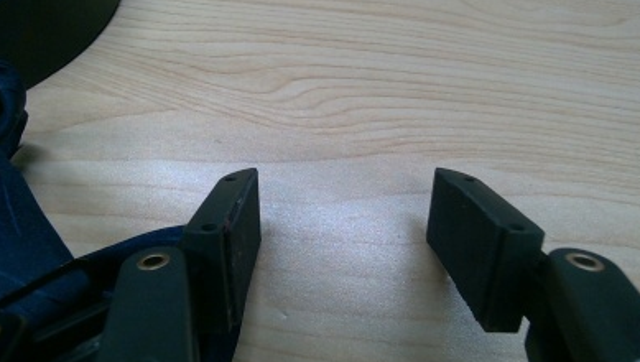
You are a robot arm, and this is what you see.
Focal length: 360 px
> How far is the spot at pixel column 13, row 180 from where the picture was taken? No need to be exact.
3 inches.
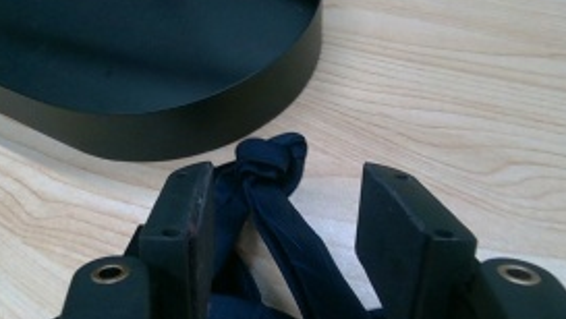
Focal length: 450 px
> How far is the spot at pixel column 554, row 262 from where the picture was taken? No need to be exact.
6 inches.
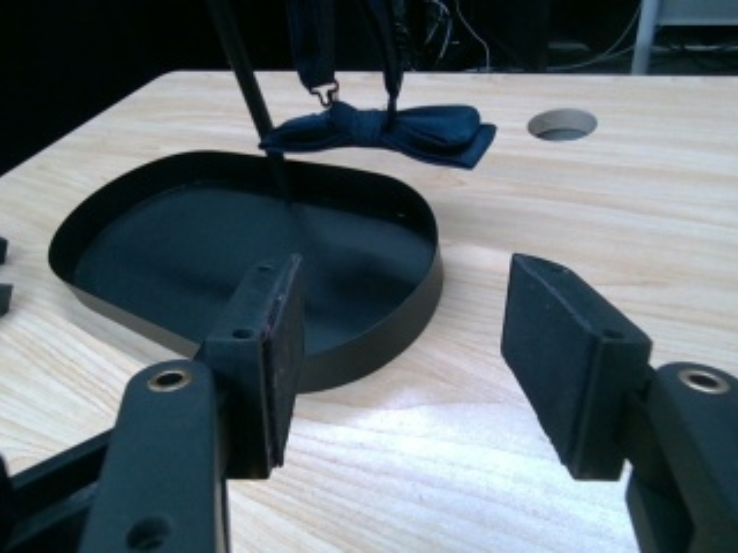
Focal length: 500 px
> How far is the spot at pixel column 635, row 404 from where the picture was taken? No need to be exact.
3 inches.
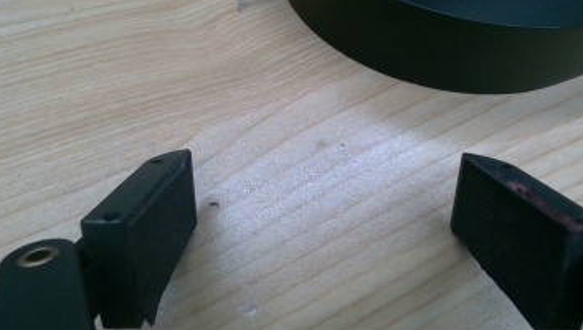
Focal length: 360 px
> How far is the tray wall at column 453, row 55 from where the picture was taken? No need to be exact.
5 inches.
